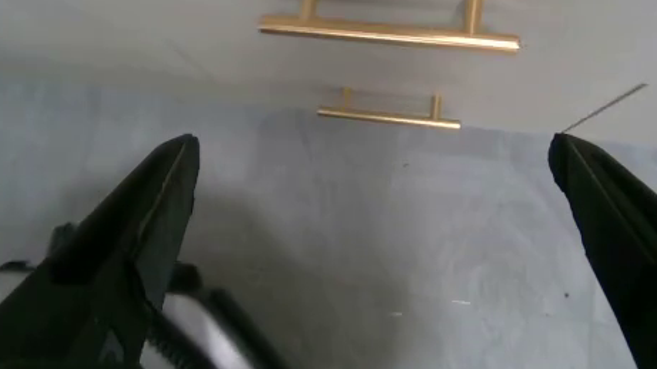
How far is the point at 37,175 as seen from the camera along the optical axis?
2.435 ft

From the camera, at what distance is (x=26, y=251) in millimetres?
744

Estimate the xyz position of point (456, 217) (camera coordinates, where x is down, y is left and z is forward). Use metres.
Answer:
(0.046, -0.181, 0.657)

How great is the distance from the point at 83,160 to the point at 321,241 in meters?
0.389

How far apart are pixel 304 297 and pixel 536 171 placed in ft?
1.229

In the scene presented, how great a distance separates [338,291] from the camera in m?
0.677

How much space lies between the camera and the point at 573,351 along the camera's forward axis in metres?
0.617

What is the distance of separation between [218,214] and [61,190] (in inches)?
10.15

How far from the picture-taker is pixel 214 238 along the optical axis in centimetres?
69.8

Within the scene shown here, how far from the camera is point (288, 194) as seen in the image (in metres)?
0.687

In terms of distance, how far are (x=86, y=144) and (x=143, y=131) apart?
0.322 ft

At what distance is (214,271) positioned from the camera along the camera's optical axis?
700 millimetres

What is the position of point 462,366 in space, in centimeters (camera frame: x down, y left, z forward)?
(24.6, -18.1, 63.7)

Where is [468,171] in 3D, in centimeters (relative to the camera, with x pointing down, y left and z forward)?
(-1.8, -19.8, 65.6)

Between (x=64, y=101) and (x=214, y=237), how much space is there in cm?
31.3

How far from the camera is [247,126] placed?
677 mm

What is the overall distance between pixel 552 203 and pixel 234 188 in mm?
454

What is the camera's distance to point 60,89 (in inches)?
28.12
